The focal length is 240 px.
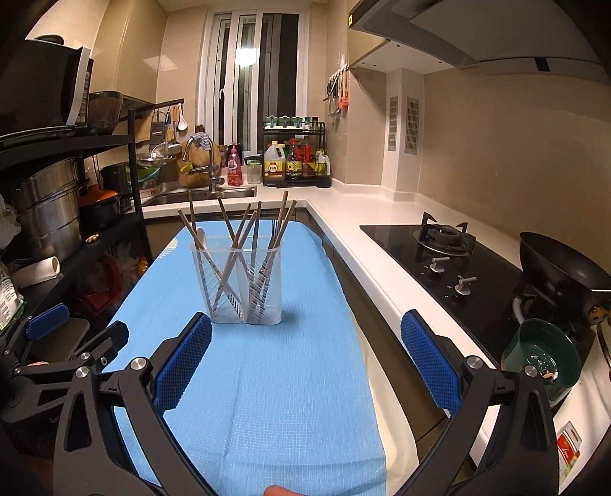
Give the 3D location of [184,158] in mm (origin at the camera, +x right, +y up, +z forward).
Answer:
(-677, 510, 1114)

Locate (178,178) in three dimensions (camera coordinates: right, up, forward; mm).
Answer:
(-872, 488, 1391)

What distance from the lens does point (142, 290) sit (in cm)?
47.1

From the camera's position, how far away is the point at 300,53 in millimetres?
1255

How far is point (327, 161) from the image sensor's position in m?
1.286

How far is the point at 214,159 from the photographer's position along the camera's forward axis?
134.7cm

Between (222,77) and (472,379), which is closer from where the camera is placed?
(472,379)

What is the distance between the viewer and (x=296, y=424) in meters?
0.236

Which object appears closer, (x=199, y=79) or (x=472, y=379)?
(x=472, y=379)

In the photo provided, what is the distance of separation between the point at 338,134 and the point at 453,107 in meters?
0.658

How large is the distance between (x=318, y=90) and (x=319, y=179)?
0.678 metres

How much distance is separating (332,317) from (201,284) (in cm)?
25.0

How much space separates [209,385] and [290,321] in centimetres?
19.4

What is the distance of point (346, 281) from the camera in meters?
0.640

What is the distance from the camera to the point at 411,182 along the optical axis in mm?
1092

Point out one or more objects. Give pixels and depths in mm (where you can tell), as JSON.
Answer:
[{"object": "white counter", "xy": [365, 253], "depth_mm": 572}, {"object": "black gas hob", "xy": [447, 260]}, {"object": "wok", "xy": [565, 267]}, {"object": "green bowl", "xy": [542, 359]}]

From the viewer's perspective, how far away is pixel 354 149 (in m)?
1.123

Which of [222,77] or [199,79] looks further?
[222,77]
